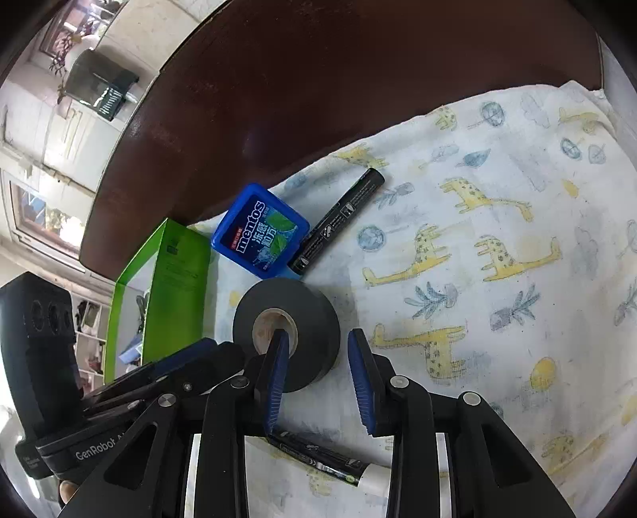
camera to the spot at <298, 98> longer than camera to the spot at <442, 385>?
Yes.
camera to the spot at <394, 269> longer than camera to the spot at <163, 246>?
No.
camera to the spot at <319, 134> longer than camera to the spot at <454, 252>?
Yes.
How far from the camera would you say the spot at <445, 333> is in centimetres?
11.8 centimetres.
